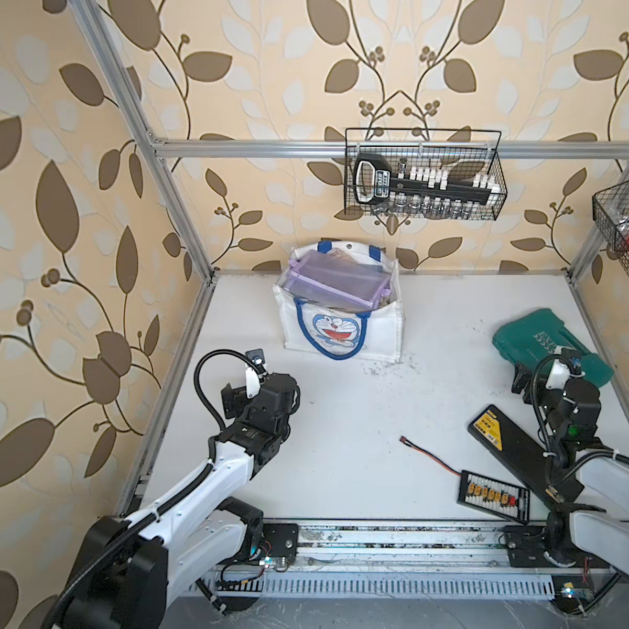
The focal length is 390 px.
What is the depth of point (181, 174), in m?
1.010
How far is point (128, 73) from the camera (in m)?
0.828
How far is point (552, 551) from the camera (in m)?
0.688
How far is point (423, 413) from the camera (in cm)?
93.6
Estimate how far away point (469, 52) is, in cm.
78.9
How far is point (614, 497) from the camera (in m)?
0.547
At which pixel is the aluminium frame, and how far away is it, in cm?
(307, 545), 76.4 cm
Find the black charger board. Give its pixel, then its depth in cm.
(486, 495), 79.8 cm
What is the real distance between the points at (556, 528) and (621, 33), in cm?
95.2
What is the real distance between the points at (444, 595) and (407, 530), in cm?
12.3
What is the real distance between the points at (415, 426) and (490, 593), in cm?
34.2
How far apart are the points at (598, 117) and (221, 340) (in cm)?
110.0
